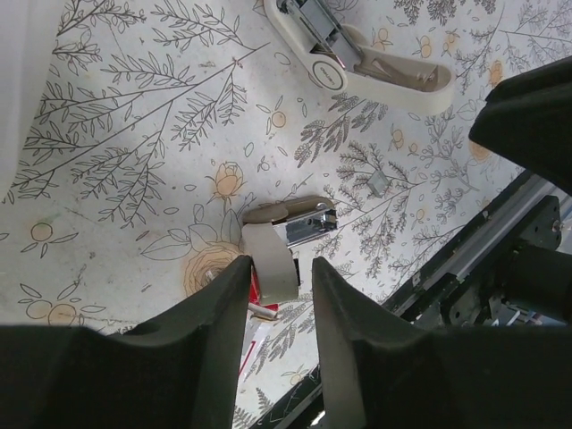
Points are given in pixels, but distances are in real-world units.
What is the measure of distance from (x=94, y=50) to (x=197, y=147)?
61 millimetres

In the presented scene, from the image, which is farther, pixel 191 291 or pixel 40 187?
pixel 191 291

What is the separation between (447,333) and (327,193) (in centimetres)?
19.8

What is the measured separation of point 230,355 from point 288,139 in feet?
0.463

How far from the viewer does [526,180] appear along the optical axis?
0.364 metres

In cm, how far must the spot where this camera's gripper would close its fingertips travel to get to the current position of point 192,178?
7.0

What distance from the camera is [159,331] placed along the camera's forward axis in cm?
7.2

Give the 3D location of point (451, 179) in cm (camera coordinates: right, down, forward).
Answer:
(13.9, -3.4, 29.5)

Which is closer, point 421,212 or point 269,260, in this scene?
point 269,260

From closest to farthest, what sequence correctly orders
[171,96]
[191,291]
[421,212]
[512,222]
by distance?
[171,96] < [191,291] < [421,212] < [512,222]

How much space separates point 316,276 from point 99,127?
0.120 metres

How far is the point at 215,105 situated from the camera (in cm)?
18.2

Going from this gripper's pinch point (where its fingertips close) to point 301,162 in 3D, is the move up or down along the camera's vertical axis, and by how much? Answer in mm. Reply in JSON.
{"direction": "up", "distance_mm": 54}

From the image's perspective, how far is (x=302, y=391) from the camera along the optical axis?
264 millimetres

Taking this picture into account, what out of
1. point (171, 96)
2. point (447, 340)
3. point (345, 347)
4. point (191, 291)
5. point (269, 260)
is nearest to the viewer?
point (447, 340)

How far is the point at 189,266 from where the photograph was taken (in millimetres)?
191

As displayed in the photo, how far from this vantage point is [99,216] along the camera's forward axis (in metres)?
0.164

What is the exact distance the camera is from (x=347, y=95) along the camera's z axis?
22.4 cm

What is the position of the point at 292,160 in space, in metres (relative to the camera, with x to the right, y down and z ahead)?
(0.003, -0.036, 0.212)

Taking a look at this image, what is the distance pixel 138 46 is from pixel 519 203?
0.372 metres

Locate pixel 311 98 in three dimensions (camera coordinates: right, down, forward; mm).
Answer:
(14, -73, 211)

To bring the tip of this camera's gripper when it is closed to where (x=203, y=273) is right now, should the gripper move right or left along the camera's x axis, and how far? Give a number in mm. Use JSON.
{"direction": "left", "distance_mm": 44}

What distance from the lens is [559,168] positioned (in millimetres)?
105

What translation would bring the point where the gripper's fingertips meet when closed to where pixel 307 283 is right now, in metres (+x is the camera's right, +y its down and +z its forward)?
(0.016, 0.025, 0.086)

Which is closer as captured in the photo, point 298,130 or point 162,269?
point 162,269

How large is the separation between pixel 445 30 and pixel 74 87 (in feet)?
0.826

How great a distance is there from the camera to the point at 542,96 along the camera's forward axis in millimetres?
99
